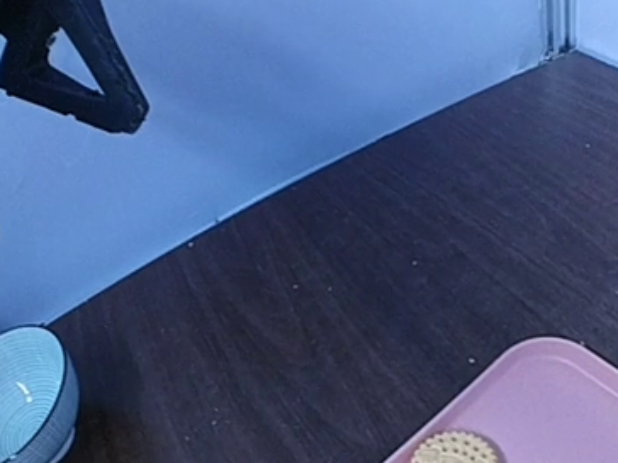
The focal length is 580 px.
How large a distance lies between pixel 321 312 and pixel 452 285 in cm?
9.0

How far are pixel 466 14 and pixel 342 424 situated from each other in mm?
438

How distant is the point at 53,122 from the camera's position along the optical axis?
44.0 cm

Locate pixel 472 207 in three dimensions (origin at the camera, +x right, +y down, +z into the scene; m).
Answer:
(0.123, -0.019, 0.424)

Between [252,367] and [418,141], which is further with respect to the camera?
[418,141]

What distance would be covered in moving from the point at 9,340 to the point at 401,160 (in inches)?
13.55

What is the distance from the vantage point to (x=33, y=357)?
0.362 m

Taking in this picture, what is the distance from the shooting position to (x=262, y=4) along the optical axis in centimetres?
46.7

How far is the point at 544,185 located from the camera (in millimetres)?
422

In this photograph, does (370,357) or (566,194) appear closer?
(370,357)

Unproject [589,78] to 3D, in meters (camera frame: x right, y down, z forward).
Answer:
(0.280, -0.162, 0.526)

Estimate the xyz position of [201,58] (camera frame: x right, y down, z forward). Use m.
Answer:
(-0.093, -0.146, 0.471)

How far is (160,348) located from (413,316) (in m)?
0.181

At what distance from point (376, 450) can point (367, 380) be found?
0.047 meters

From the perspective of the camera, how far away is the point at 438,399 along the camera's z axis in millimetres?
314

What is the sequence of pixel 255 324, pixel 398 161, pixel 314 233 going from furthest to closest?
pixel 398 161 → pixel 314 233 → pixel 255 324

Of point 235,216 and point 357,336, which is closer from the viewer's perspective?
point 357,336

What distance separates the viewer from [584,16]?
0.576 metres

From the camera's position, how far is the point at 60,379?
0.346 metres

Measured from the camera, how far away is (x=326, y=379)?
34.6cm

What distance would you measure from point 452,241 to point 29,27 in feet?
1.004

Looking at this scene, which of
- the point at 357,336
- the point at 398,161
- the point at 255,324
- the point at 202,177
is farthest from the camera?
the point at 202,177

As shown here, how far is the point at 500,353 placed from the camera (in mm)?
324
